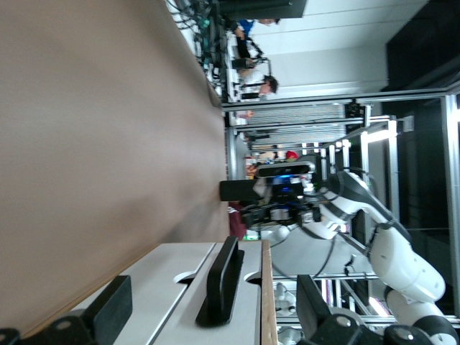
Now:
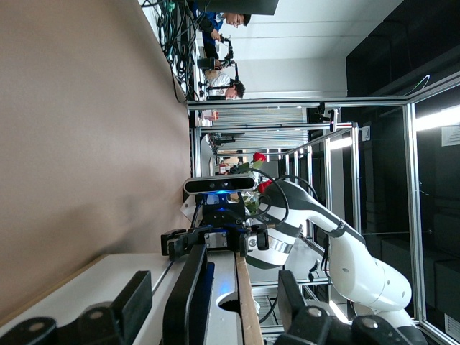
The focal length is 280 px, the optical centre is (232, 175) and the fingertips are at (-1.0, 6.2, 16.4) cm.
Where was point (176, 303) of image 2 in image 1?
[214, 274]
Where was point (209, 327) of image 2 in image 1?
[238, 293]
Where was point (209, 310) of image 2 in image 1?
[238, 282]
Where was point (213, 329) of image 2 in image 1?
[240, 295]
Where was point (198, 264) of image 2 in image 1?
[231, 249]
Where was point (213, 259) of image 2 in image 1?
[243, 247]
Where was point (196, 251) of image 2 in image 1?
[229, 241]
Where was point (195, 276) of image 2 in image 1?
[228, 256]
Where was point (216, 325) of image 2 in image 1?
[243, 292]
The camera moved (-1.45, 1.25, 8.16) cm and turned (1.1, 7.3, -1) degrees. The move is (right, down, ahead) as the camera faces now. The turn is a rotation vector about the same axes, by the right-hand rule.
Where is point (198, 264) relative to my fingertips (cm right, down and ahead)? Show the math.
In image 1: (231, 249)
Lens distortion: small, but the point shifts too little to triangulate reliably
Depth by eye ≈ 21.4 cm
Right of the camera = (x − centre x) × depth ÷ focal length = (198 − 232) × 21.4 ÷ 280 = -2.6 cm
Down from the camera = (y − centre y) × depth ÷ focal length = (264 − 175) × 21.4 ÷ 280 = 6.8 cm
Offset = (right, down, depth) − fingertips = (-2.6, 6.8, 21.4) − (-1.0, 6.2, 16.4) = (-1.6, 0.6, 5.0) cm
Between the fingers? no
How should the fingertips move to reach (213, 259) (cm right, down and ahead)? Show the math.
In image 1: (243, 247)
Lens distortion: small
Corrected for the turn = (243, 247) rotated by (-1.1, -7.3, 1) degrees = (206, 253)
Disparity in x = 206 − 213 = -7 px, too small to triangulate
Depth by eye ≈ 33.7 cm
Right of the camera = (x − centre x) × depth ÷ focal length = (213 − 232) × 33.7 ÷ 280 = -2.3 cm
Down from the camera = (y − centre y) × depth ÷ focal length = (259 − 175) × 33.7 ÷ 280 = 10.1 cm
Offset = (right, down, depth) − fingertips = (-2.3, 10.1, 33.7) − (-1.0, 6.2, 16.4) = (-1.3, 3.9, 17.3) cm
Between the fingers? no
